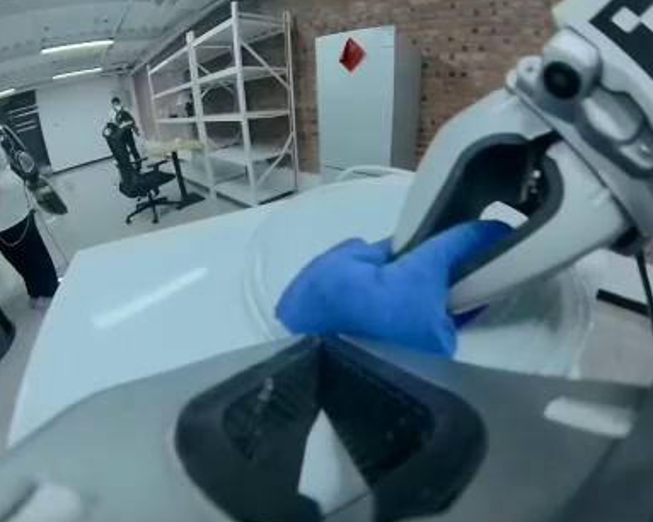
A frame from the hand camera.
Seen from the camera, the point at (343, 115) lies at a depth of 133.1 centimetres.
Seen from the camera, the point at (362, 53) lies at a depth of 106.0 centimetres.
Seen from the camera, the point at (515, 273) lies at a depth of 9.6 centimetres.
